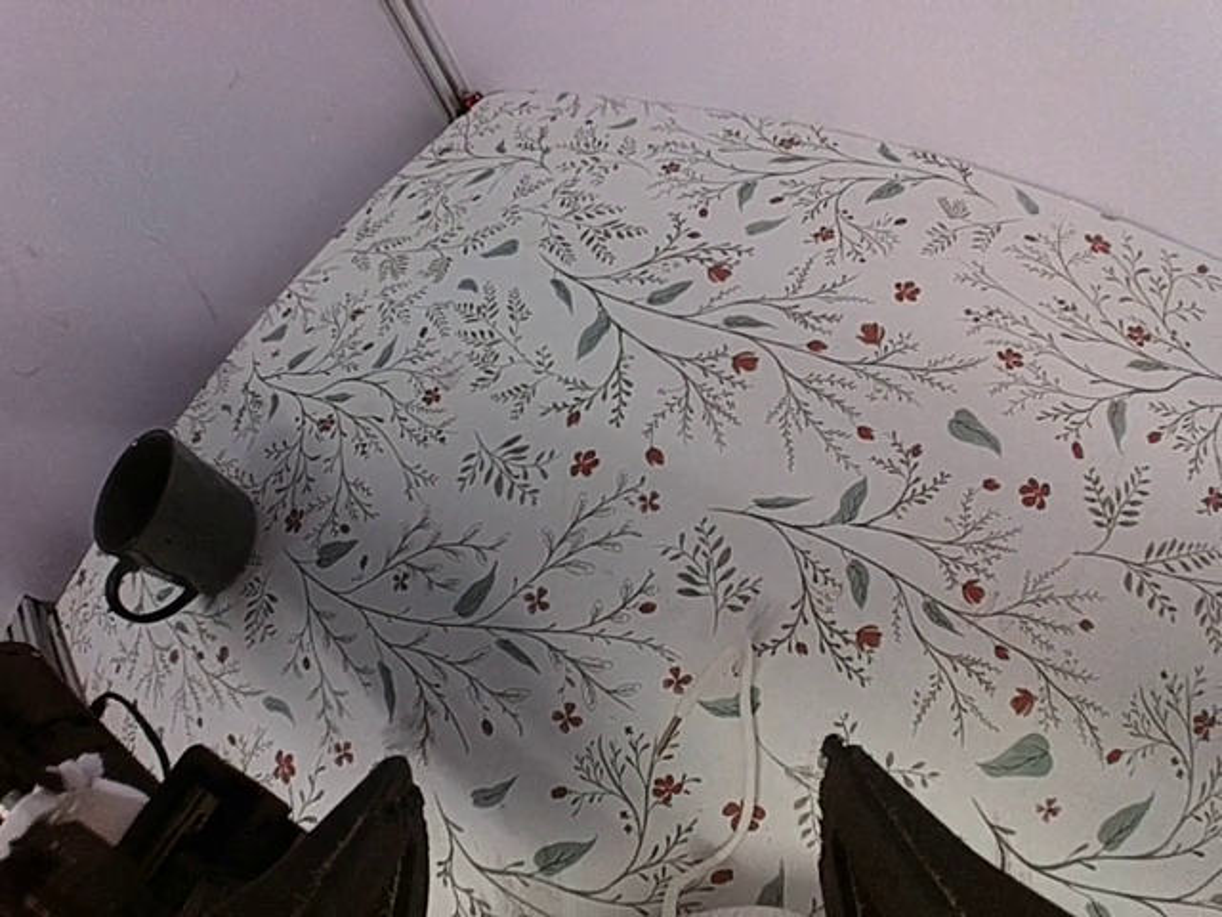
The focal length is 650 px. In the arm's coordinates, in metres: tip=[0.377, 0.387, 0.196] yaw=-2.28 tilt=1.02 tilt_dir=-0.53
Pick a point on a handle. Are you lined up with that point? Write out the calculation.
Handle: at (125, 564)
Where the gripper would land if it went straight down: (749, 800)
Offset right in the picture ~ -0.352 m
Offset up in the picture ~ 0.113 m
Picture right, in the arm's axes = (cos(yaw), sin(yaw)) = (cos(-2.28), sin(-2.28)) = (-0.651, -0.759)
Picture up, in the arm's axes = (-sin(yaw), cos(yaw)) = (0.759, -0.651)
Move = offset right * picture right + offset up * picture up = -0.352 * (-0.651, -0.759) + 0.113 * (0.759, -0.651) = (0.315, 0.194) m
New position = tip + move = (0.377, 0.387) + (0.315, 0.194) = (0.692, 0.581) m
Distance to move = sqrt(0.315**2 + 0.194**2) = 0.370 m
Lined up (within 0.02 m)? 0.370 >= 0.02, so no
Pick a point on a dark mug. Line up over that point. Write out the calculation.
Dark mug: at (172, 516)
Where the gripper would land if it went straight down: (749, 800)
Offset right in the picture ~ -0.314 m
Offset up in the picture ~ 0.143 m
Picture right, in the arm's axes = (cos(yaw), sin(yaw)) = (cos(-2.28), sin(-2.28)) = (-0.651, -0.759)
Picture up, in the arm's axes = (-sin(yaw), cos(yaw)) = (0.759, -0.651)
Move = offset right * picture right + offset up * picture up = -0.314 * (-0.651, -0.759) + 0.143 * (0.759, -0.651) = (0.313, 0.145) m
New position = tip + move = (0.377, 0.387) + (0.313, 0.145) = (0.690, 0.532) m
Distance to move = sqrt(0.313**2 + 0.145**2) = 0.345 m
Lined up before moving (within 0.02 m)? 0.345 >= 0.02, so no
